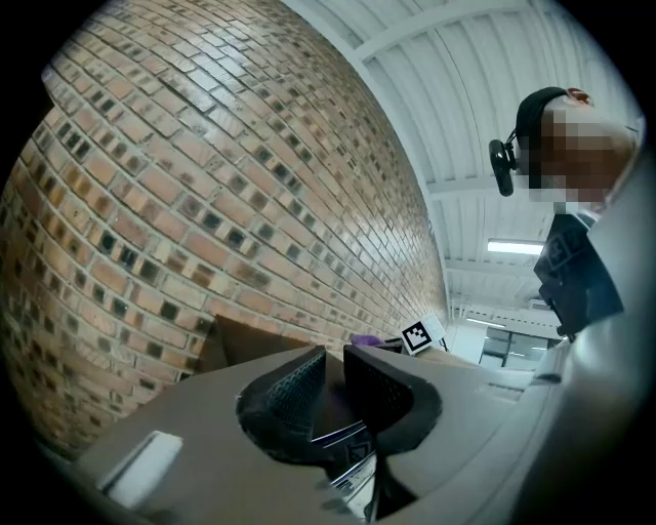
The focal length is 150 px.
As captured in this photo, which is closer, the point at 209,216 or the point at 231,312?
the point at 209,216

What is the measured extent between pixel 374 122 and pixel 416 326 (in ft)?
3.549

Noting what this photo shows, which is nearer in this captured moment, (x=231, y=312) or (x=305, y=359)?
(x=305, y=359)

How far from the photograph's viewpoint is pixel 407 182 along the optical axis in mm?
1043

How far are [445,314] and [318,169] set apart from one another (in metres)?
4.500

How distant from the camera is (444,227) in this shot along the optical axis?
2.042 metres

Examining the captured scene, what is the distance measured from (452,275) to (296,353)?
3.944 metres

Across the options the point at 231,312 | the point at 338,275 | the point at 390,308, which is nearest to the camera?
the point at 231,312

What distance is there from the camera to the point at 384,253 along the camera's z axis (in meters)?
0.867

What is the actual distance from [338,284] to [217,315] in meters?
0.445

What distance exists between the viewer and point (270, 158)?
0.395m

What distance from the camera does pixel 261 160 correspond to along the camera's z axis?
1.246 feet

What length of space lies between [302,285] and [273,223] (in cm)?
22.7

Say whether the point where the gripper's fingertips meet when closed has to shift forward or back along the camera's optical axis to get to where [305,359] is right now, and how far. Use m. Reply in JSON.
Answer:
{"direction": "back", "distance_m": 0.025}

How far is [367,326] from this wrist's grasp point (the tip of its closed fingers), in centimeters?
79.7

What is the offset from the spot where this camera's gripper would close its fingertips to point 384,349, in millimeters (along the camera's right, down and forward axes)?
(124, 165, 243)

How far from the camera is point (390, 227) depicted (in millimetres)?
887

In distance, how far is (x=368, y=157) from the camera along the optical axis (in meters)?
0.704

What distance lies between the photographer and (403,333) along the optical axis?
1.048 ft

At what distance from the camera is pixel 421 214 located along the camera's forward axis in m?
1.289

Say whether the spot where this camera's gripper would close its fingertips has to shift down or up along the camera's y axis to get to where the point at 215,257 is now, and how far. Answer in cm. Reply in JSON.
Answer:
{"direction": "up", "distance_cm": 6.8}

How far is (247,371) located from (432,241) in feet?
6.467

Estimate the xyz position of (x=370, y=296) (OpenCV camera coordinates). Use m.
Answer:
(0.204, 0.181, 0.811)

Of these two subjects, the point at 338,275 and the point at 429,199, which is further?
the point at 429,199

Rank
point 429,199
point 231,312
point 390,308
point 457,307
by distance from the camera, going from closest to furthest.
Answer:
point 231,312 < point 390,308 < point 429,199 < point 457,307

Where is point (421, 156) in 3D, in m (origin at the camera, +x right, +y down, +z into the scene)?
(0.966, -1.166, 1.343)

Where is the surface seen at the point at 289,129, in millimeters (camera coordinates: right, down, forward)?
(-147, -454, 417)
